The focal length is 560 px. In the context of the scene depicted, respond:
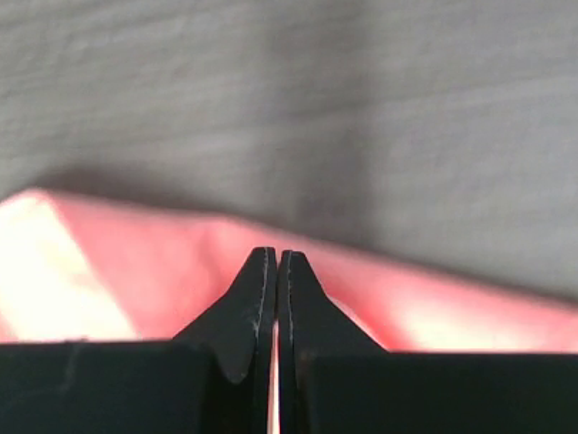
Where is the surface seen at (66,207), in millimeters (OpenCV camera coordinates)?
(-68, -3, 171)

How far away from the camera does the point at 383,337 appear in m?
0.165

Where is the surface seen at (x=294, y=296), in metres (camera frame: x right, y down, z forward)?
(0.001, 0.015, 0.105)

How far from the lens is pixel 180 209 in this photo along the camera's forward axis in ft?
0.557

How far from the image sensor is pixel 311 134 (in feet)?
0.503

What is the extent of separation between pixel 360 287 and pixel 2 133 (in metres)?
0.120

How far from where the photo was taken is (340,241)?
0.163 m

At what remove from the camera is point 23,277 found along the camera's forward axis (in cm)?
18.3

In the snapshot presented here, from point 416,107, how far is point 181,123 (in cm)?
6.6

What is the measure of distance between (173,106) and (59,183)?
0.047 metres

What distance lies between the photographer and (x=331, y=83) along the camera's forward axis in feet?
0.482

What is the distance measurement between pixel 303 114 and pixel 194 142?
0.033m

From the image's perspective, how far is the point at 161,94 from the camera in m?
0.157

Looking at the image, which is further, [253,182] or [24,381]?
[253,182]

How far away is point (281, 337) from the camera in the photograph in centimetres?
8.7

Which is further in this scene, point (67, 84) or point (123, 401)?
point (67, 84)

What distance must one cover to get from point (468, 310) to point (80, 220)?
118mm

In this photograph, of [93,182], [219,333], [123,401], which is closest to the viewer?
[123,401]

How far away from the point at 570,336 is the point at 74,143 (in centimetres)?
15.4

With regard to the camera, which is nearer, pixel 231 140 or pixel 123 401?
pixel 123 401

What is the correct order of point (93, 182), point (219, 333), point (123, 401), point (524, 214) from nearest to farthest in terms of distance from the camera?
point (123, 401) < point (219, 333) < point (524, 214) < point (93, 182)

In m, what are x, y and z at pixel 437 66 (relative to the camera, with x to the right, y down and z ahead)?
(0.038, -0.038, 0.141)

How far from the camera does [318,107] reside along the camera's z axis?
15.0cm
